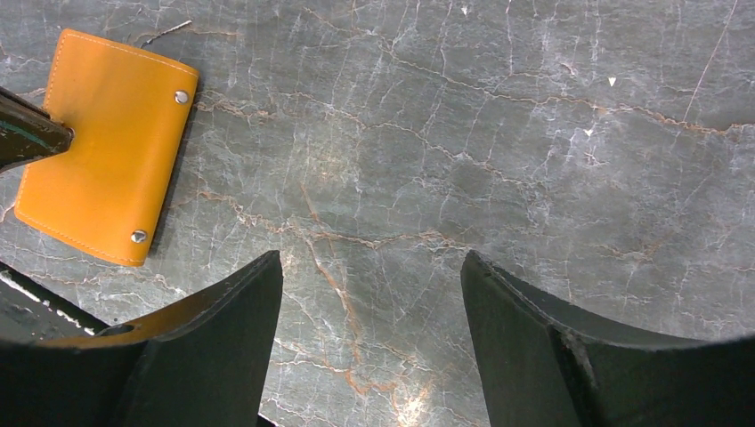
What is the depth value of the orange card holder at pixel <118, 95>?
A. 91 millimeters B. 391 millimeters C. 188 millimeters D. 44 millimeters
C.
How far forward is the metal snap stud at pixel <140, 235>, measured from the fingertips along where the gripper points?
A. 33 millimeters B. 14 millimeters C. 22 millimeters D. 51 millimeters
A.
What lateral correction lines the TCP up with the orange card holder?
A. left 125 millimeters B. right 125 millimeters
A.
How far across, left or right, is the metal snap stud at pixel <140, 235> from the jaws?
A. right 118 millimeters B. left 118 millimeters
B.
